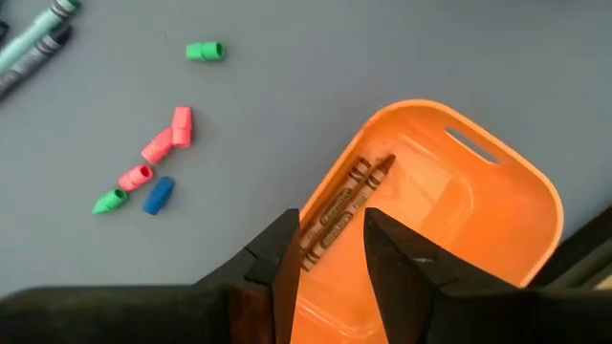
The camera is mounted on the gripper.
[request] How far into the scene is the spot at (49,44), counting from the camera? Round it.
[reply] 19cm, roughly.
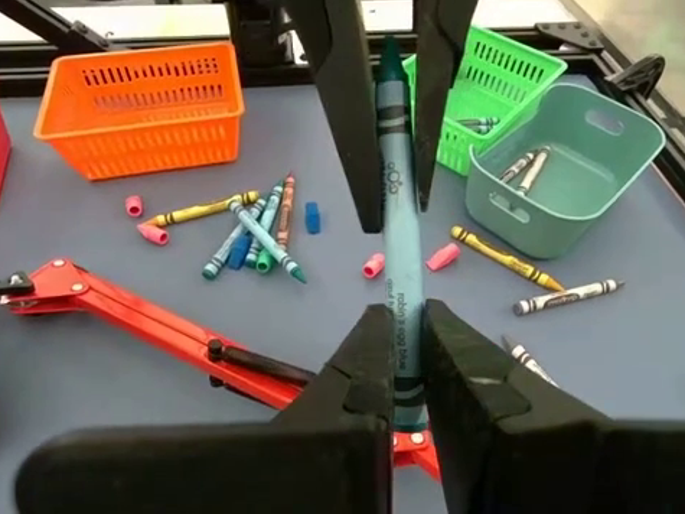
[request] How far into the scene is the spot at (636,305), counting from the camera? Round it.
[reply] 33cm, roughly.
